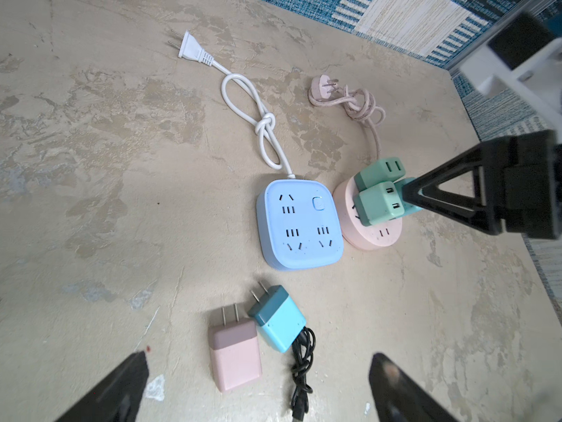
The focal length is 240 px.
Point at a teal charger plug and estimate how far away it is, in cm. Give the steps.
Position in the image: (278, 321)
Edge pixels: (260, 328), (295, 304)
Apparent size = sqrt((295 - 260)^2 + (328 - 304)^2) = 42 px
Real size: about 4.1 cm
Depth = focal length * real size / apparent size = 240 * 4.1 / 42 = 23.4 cm
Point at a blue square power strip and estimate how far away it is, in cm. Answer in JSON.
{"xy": [299, 226], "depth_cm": 26.7}
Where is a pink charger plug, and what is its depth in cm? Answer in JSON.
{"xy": [234, 354], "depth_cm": 20.5}
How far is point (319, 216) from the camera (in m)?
0.28
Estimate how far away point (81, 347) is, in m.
0.19
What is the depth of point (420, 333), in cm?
32.3
